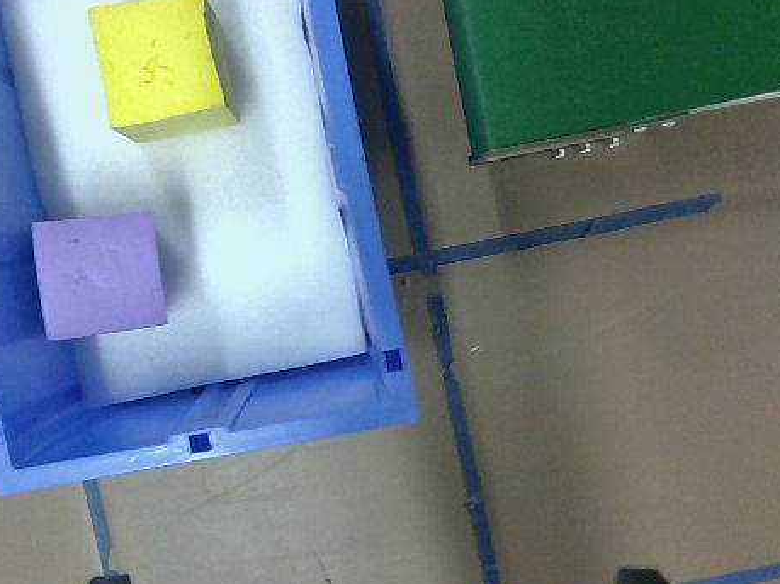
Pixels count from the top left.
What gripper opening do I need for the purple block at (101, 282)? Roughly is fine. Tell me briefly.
60 millimeters, roughly.
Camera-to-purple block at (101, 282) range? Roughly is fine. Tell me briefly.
It's roughly 402 millimeters from the lens.
